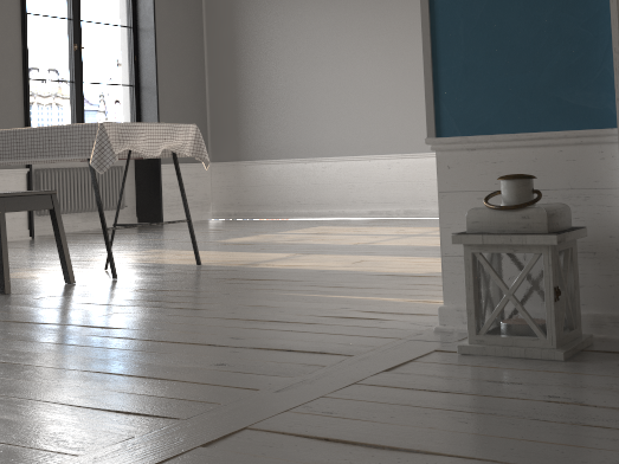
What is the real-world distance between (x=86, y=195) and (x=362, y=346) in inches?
274

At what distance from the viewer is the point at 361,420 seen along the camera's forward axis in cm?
222

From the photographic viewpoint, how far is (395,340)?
10.5 feet

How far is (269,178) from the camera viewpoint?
10.7 metres

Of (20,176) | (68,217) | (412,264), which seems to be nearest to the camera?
(412,264)

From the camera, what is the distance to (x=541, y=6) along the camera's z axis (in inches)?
122

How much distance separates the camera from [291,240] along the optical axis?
7460 mm

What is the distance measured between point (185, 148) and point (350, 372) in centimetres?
323

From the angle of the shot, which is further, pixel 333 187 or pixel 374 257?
pixel 333 187

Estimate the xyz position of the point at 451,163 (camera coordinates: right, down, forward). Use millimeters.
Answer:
(435, -212, 3273)

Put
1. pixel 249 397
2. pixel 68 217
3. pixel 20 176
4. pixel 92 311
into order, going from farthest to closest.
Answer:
pixel 68 217 → pixel 20 176 → pixel 92 311 → pixel 249 397

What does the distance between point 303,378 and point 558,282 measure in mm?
731

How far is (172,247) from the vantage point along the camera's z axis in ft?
23.5

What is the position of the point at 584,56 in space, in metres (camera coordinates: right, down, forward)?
(0.78, -0.51, 3.05)

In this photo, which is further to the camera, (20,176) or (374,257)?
(20,176)

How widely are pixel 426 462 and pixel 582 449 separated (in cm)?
29

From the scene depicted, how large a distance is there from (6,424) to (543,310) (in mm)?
1415

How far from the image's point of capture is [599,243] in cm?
307

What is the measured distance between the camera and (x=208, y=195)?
11037mm

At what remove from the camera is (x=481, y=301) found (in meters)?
2.94

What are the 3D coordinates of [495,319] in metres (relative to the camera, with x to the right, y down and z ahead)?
(0.49, 0.23, 2.90)

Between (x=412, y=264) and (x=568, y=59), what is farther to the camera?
(x=412, y=264)

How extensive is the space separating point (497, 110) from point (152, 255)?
3.80 metres
